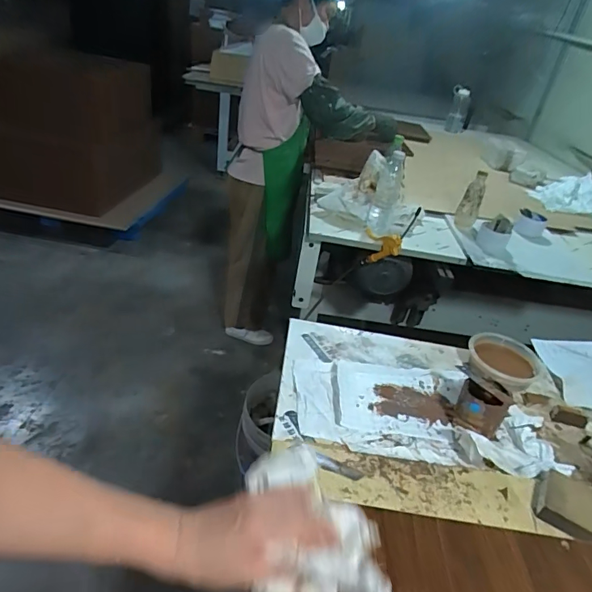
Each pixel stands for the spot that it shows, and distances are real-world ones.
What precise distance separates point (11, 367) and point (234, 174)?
1.13m

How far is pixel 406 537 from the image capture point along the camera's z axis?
1.444 ft

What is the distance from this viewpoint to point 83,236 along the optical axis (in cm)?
256.4

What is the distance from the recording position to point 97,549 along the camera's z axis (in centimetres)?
34.9

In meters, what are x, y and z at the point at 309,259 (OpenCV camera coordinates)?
(0.037, -0.102, 1.246)

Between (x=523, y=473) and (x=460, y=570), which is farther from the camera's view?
(x=523, y=473)

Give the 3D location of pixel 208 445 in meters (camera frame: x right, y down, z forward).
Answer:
(-0.312, 0.536, 1.595)

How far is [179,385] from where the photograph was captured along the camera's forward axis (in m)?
1.79

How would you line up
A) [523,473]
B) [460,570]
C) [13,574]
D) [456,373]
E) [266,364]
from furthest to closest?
[266,364], [13,574], [456,373], [523,473], [460,570]

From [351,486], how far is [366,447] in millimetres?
77

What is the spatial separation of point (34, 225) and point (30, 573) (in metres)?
1.97

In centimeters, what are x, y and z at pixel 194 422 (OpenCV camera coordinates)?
(-37.6, 46.8, 165.1)

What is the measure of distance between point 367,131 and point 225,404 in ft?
3.87

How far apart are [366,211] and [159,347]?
1.28 meters

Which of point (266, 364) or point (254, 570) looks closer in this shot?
point (254, 570)

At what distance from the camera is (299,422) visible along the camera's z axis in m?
0.65

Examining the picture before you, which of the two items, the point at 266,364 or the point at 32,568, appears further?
the point at 266,364

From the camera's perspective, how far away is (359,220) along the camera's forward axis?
4.173 feet

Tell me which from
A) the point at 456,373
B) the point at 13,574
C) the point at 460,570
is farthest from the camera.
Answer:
the point at 13,574

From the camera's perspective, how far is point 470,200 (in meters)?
1.33

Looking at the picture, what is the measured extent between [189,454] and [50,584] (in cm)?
54.7

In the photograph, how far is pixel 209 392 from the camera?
1740 mm

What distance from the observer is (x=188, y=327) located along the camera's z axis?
7.143 ft
